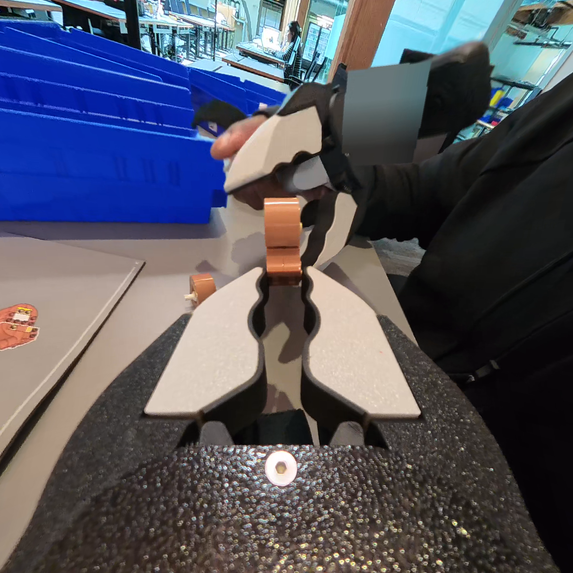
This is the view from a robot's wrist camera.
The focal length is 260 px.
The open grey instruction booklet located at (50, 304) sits 19.8 cm from the camera.
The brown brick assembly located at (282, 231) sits 11.7 cm from the camera.
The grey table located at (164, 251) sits 27.7 cm from the camera.
